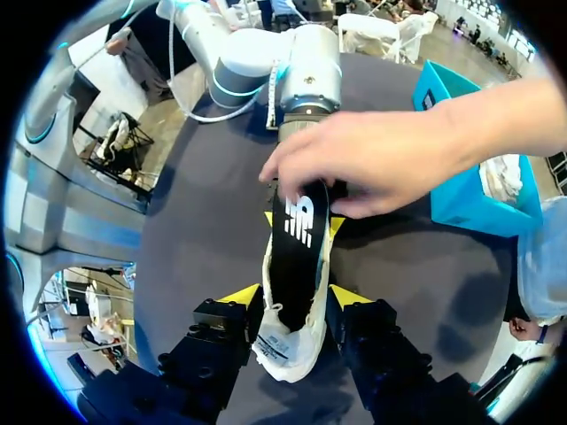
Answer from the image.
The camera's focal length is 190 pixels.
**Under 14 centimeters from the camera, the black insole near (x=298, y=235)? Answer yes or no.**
no

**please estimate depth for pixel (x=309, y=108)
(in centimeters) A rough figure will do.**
23

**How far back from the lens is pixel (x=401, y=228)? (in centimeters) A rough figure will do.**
29

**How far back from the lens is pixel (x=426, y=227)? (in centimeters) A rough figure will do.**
29

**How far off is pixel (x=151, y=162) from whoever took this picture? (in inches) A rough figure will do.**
57

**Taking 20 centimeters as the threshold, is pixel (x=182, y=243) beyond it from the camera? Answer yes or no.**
yes

